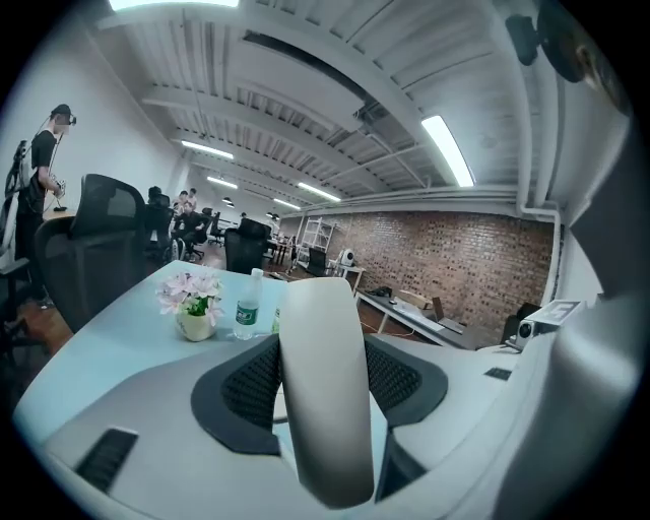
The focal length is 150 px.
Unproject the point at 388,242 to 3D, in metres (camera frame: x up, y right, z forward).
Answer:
(0.379, 1.458, 3.299)

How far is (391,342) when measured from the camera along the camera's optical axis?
71mm

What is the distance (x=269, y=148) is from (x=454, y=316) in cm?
484.6

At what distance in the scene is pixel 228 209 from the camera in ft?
14.111

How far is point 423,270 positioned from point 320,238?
327.8 centimetres

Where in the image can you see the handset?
(325,406)

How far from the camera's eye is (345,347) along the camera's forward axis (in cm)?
8.0

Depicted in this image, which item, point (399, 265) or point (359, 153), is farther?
point (399, 265)

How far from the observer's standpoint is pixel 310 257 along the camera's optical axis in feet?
10.875

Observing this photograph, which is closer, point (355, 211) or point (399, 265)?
point (399, 265)

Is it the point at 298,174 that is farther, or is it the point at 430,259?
the point at 298,174

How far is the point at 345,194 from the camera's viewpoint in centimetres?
440.5

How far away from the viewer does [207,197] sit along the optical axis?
3916 mm

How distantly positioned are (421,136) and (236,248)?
226.2cm

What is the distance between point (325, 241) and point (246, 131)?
3.699 meters

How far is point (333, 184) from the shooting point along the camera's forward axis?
3999 mm

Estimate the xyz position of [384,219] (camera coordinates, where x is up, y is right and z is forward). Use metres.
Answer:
(0.937, 1.450, 3.473)

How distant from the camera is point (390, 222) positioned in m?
3.337
